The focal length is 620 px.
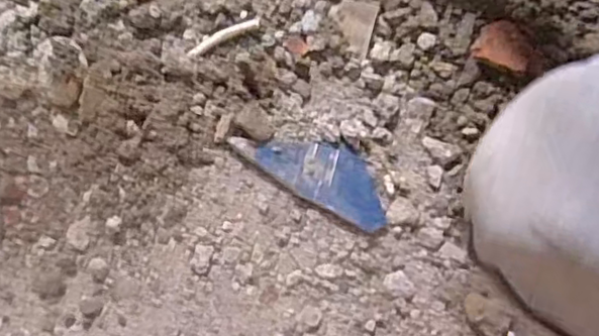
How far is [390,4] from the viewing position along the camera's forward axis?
1.975 feet

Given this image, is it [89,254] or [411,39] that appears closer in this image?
[89,254]

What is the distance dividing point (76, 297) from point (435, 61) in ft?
1.275

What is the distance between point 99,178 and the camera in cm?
52.5

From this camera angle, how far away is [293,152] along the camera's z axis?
0.548 m

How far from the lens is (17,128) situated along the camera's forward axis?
1.765 feet

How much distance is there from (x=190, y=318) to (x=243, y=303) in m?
0.046

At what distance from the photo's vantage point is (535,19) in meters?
0.621

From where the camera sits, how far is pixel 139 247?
0.524 meters

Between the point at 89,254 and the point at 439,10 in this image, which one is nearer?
the point at 89,254

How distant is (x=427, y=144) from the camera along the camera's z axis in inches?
23.00

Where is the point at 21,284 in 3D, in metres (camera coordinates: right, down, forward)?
(-0.235, 0.098, 0.516)

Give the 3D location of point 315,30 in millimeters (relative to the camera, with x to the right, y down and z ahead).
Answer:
(15, -131, 590)

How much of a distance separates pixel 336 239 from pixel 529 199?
311 millimetres

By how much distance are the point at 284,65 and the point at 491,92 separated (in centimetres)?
19.5

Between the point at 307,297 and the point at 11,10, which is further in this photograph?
the point at 11,10

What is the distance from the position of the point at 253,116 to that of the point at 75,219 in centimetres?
17.7

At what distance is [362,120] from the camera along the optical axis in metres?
0.576

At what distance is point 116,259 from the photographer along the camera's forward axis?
52.4cm

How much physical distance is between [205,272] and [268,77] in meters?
0.189

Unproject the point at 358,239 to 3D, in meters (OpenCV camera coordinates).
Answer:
(0.050, 0.062, 0.546)
